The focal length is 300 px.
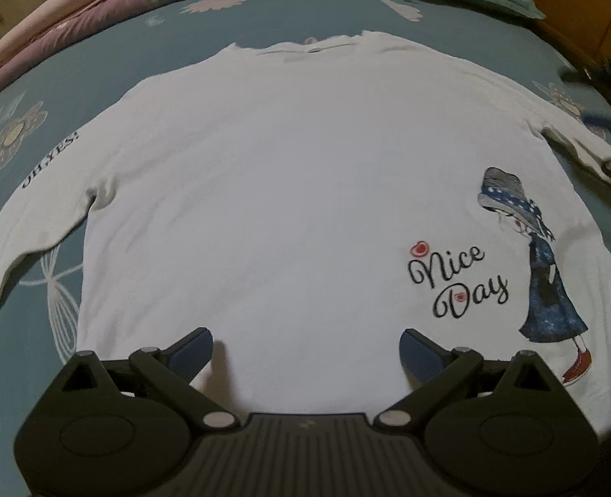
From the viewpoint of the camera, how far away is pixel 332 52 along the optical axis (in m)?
0.31

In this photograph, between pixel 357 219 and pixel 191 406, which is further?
pixel 357 219

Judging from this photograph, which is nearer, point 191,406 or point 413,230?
point 191,406

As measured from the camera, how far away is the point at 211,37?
14.00 inches

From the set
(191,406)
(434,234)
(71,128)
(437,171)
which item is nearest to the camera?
(191,406)

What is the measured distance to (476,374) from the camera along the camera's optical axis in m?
0.08

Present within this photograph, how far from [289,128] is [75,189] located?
205 mm

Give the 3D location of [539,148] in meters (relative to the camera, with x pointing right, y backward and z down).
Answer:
(0.253, -0.239, -0.112)

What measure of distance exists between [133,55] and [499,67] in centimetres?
59.1

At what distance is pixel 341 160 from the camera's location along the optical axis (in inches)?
8.73

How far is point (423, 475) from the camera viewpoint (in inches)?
1.61

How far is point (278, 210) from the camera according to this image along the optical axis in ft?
0.66

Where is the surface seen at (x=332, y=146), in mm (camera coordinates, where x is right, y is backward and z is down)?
(21, -229, -82)

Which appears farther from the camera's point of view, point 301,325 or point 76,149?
point 76,149

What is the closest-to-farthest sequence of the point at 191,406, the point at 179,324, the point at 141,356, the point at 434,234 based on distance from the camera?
the point at 191,406
the point at 141,356
the point at 179,324
the point at 434,234

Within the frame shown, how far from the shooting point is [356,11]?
41.5 cm

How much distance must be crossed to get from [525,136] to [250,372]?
34.6 centimetres

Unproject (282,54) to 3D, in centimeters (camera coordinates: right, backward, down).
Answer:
(-2.8, -30.9, -23.7)

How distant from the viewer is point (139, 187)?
212 millimetres

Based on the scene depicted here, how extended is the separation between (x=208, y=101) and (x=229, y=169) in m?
0.10

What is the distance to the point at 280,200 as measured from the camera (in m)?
0.20

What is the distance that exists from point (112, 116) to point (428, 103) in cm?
34.2

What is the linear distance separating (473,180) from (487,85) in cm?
19.9
